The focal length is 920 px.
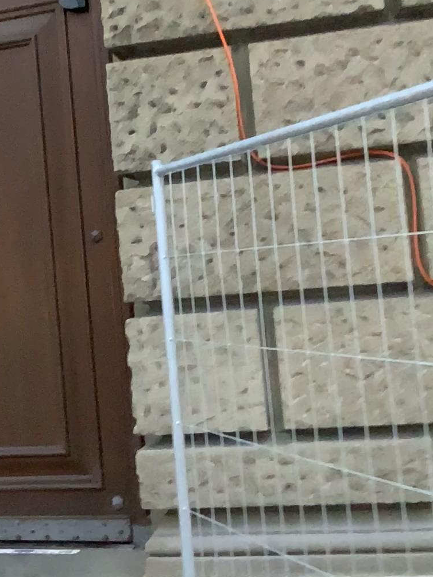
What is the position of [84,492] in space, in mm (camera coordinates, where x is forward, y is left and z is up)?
(4497, 641, -979)

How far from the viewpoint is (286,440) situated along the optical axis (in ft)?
10.5

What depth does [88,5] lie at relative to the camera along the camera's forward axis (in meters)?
4.28

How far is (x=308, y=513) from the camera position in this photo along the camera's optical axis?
343cm

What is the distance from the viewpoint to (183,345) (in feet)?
11.3

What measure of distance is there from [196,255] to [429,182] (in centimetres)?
83

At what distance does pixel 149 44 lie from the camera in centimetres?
347

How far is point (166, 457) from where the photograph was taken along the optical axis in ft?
11.9

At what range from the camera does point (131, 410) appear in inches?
147

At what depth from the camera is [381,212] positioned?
124 inches

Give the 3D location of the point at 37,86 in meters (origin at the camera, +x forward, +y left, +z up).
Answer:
(4.41, 0.89, 0.99)

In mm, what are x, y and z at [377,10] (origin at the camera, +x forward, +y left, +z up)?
(3354, -595, 1029)

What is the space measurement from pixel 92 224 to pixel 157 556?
5.09 ft

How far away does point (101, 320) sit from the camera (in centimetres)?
443
